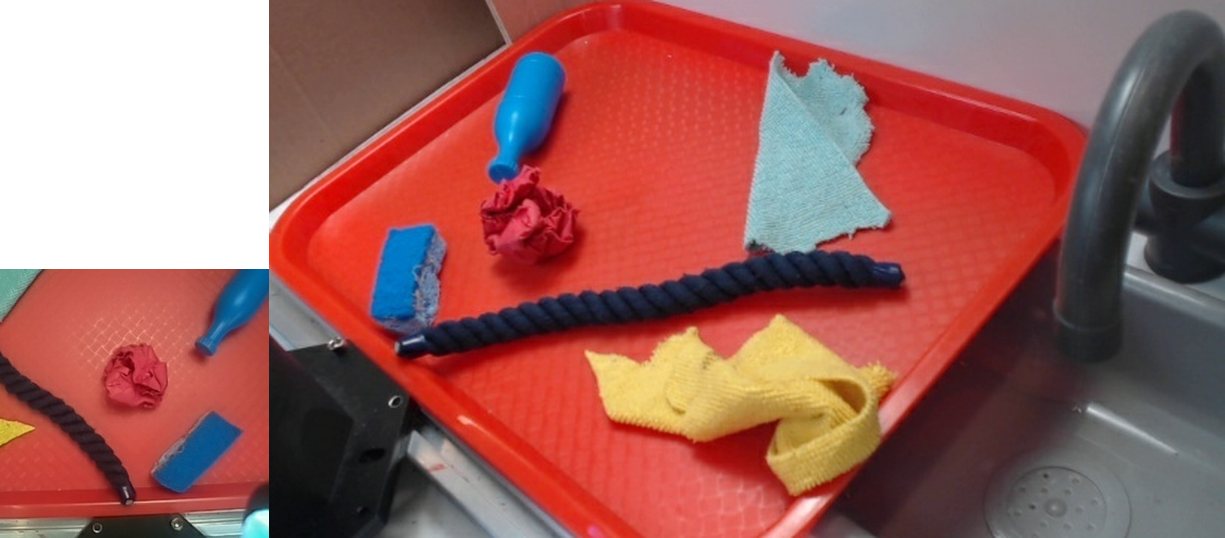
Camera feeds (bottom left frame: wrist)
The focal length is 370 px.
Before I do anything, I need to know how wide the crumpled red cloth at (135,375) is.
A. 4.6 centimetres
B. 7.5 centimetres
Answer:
A
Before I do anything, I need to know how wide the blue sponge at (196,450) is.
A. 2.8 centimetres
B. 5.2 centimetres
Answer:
A
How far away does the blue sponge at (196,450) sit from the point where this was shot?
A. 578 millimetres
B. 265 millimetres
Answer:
B
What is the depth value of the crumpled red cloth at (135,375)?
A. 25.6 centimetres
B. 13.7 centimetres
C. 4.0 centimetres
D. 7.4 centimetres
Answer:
A
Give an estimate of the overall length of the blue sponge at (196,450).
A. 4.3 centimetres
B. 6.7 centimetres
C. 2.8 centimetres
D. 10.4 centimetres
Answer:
B
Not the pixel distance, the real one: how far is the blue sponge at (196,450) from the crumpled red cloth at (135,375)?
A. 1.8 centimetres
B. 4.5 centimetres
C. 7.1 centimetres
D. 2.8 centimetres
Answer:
C
